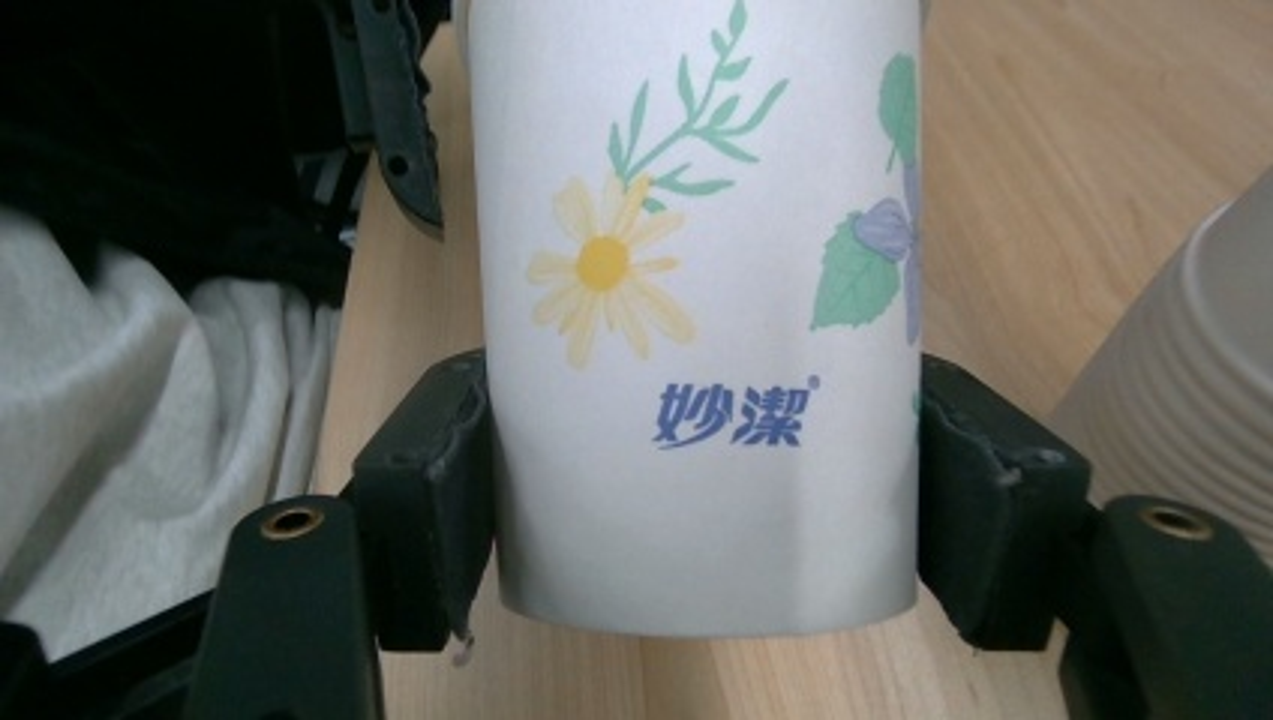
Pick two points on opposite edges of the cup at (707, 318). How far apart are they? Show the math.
Physical size ≈ 5.2 cm
Endpoints: (484, 318), (917, 318)
Size in the image = 917 − 484 = 433 px
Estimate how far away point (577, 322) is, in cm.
7.4
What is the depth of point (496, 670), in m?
0.202
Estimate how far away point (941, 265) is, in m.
0.270
